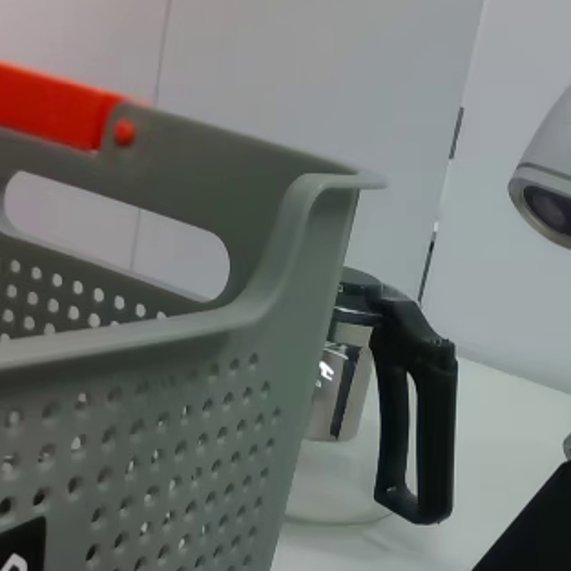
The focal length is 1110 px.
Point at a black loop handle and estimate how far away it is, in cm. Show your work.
Position in the image: (404, 342)
Endpoints: (414, 303), (414, 522)
Span in pixels = 522 - 303 = 219 px
Actual span ≈ 10.9 cm
Depth = focal length × actual span / span in pixels = 1110 × 10.9 / 219 = 55.2 cm
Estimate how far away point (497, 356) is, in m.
0.972
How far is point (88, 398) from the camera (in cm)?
25.7
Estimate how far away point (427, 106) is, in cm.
88.8
